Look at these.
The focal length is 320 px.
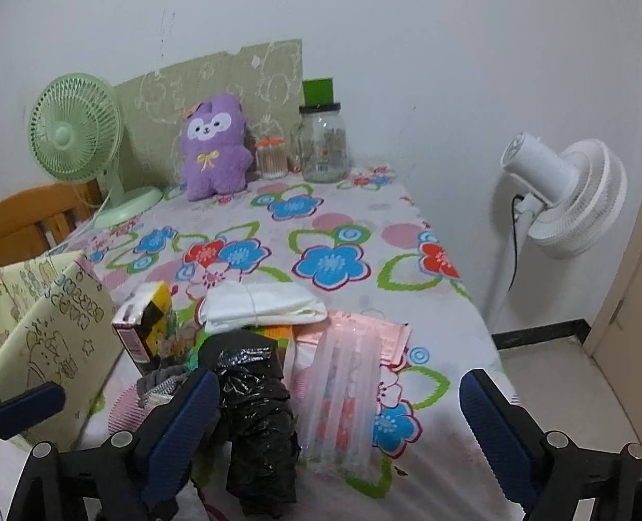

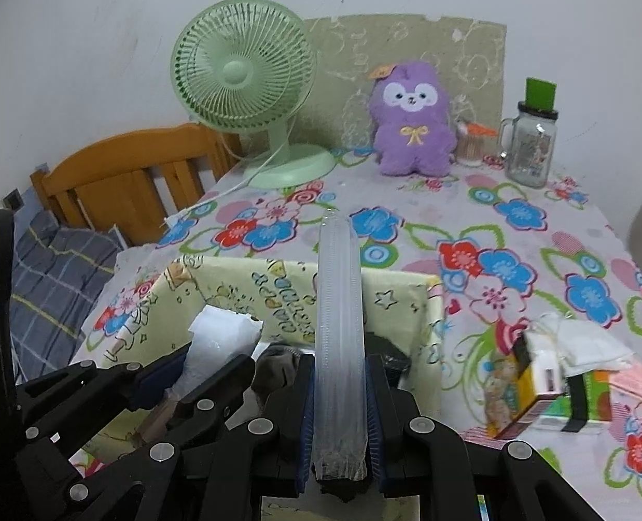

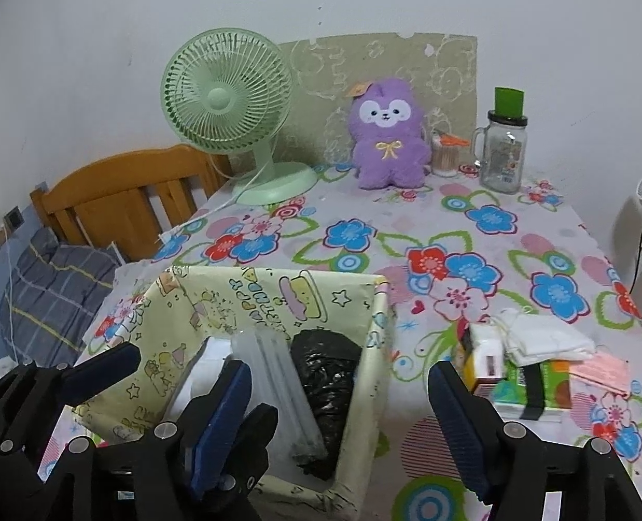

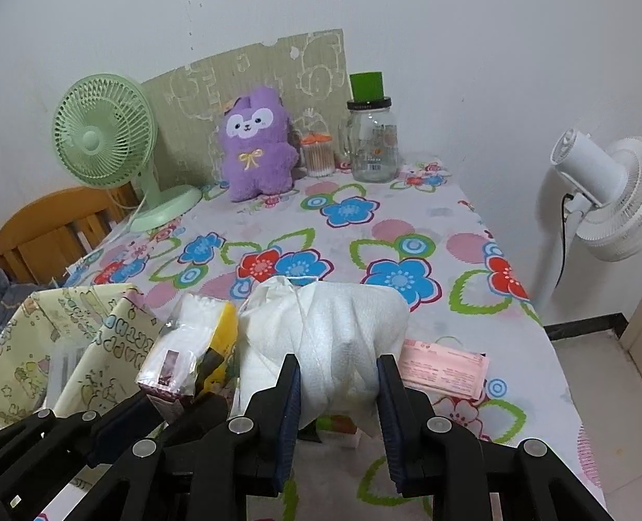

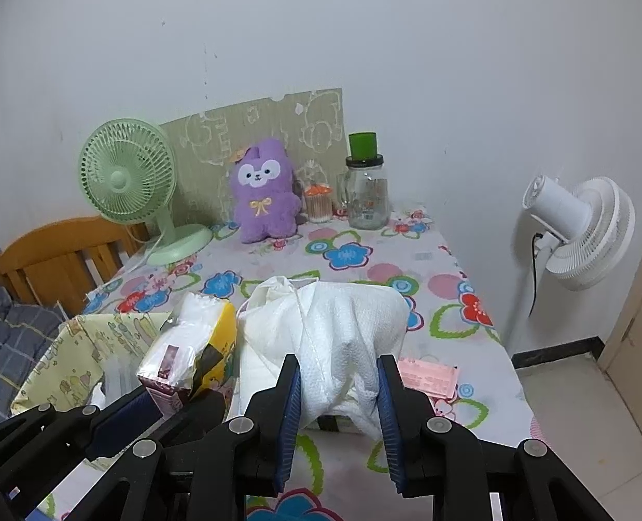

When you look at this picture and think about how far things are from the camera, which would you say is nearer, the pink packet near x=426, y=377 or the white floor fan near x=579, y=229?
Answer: The pink packet.
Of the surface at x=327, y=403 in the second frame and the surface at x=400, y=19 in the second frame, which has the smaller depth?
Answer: The surface at x=327, y=403 in the second frame.
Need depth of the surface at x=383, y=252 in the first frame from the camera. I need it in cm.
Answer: 34.1 centimeters.
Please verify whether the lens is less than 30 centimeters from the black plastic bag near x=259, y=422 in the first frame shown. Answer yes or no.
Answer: Yes.
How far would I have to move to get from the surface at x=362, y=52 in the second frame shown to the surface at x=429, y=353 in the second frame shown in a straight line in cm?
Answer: 57.5 centimeters.
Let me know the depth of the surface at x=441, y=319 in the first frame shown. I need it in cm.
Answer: 24.7 centimeters.
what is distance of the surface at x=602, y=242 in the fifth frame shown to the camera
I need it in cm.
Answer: 45.0 centimeters.
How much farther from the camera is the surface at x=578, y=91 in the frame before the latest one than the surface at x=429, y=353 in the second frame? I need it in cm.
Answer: 32.7 centimeters.
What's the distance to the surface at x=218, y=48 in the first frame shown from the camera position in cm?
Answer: 53.2 centimeters.
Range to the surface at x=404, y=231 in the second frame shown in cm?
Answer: 38.6 centimeters.
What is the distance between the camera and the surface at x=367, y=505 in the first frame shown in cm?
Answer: 13.2 centimeters.
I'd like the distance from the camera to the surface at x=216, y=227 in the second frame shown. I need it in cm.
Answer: 45.7 centimeters.
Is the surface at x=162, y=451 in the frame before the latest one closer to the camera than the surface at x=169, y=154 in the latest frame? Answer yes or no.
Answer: Yes.
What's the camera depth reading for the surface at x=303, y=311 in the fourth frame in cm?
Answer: 12.5 centimeters.
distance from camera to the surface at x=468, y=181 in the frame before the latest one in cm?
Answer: 64.6 centimeters.
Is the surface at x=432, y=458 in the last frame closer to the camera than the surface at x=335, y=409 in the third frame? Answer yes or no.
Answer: Yes.
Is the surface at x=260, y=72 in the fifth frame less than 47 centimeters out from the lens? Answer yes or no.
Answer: No.
